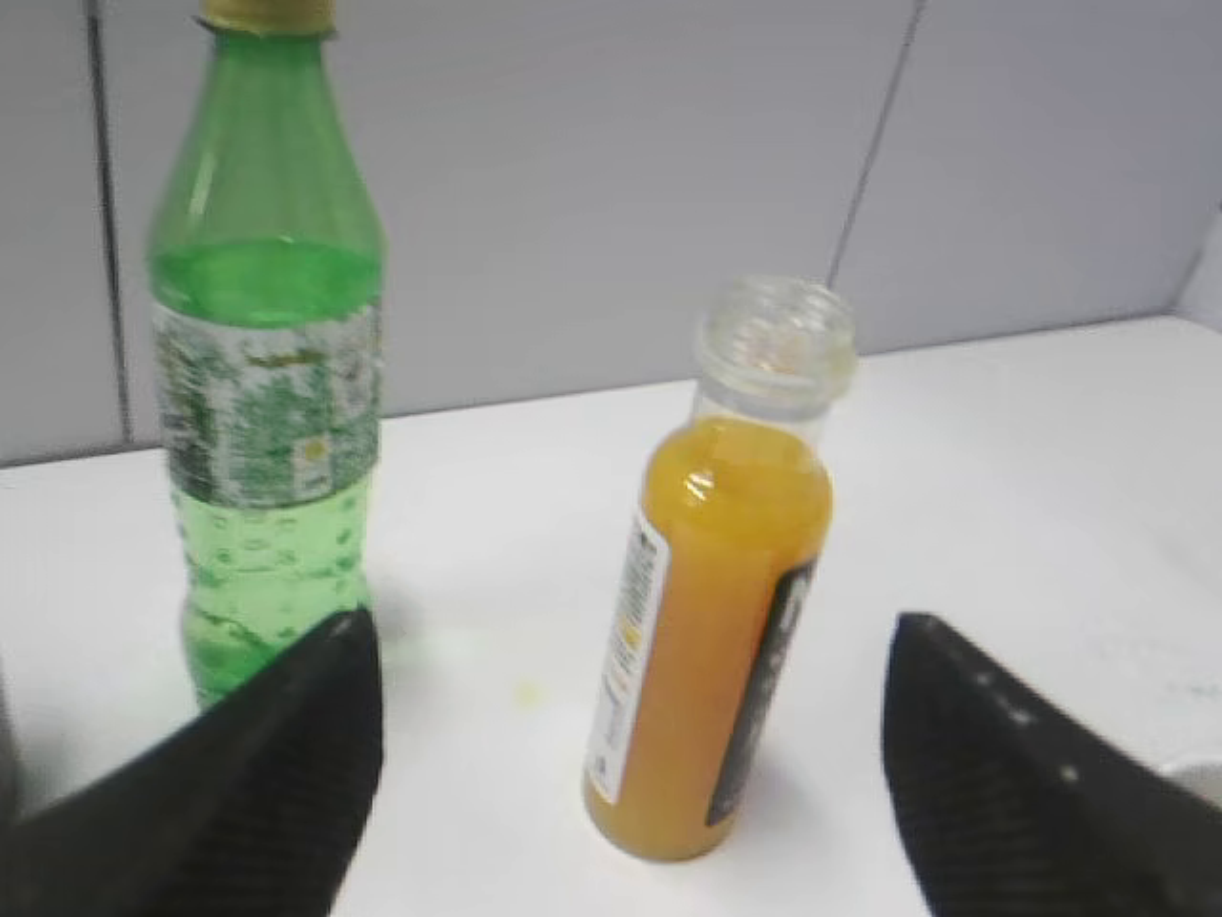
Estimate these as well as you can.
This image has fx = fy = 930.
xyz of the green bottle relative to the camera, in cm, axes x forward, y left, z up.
(25.6, 9.4, 1.3)
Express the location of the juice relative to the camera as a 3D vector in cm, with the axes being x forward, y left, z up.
(25.0, -2.5, -5.8)
